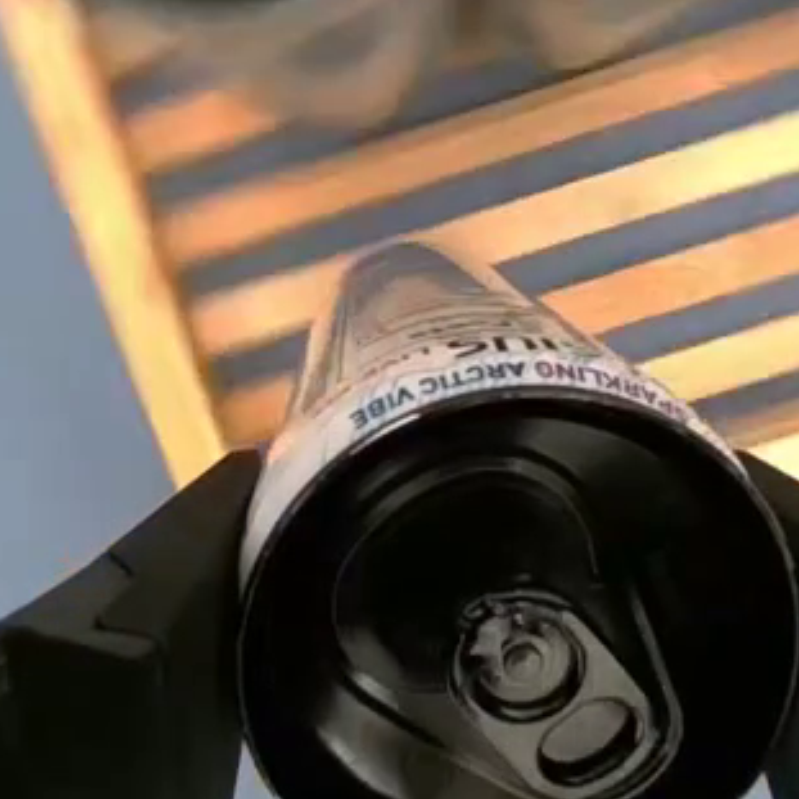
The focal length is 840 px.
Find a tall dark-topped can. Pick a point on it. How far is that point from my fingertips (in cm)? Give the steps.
Where the fingertips would meet: at (489, 496), depth ≈ 10.9 cm
Tall dark-topped can: at (520, 620), depth ≈ 7.0 cm
Ahead = object depth − fingertip depth = 7.0 − 10.9 = -3.9 cm
Right of the fingertips ≈ -0.1 cm
Down from the fingertips ≈ 0.4 cm
Distance = √(ahead² + right² + down²) = √((-3.9)² + (-0.1)² + 0.4²) = 3.9 cm
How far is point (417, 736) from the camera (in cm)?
7.2
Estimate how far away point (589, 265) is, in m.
0.22
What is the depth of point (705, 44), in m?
0.21
